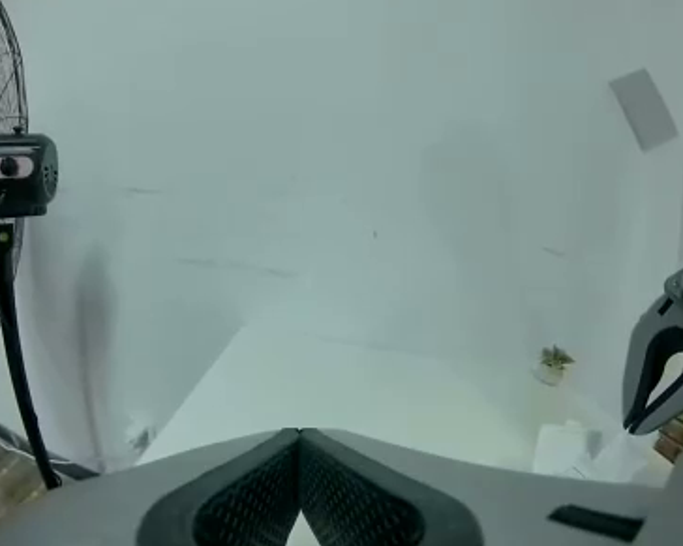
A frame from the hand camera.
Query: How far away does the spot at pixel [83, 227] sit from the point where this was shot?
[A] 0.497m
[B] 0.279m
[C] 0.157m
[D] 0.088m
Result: A
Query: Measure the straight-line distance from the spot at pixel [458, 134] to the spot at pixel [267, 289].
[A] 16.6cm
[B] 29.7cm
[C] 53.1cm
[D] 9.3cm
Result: C
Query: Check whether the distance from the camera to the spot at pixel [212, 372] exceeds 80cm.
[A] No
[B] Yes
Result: A
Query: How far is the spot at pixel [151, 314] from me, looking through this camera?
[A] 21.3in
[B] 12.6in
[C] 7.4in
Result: A
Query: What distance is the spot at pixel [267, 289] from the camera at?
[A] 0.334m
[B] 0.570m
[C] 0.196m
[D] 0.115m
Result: B
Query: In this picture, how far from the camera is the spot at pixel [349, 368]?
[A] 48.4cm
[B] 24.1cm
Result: A
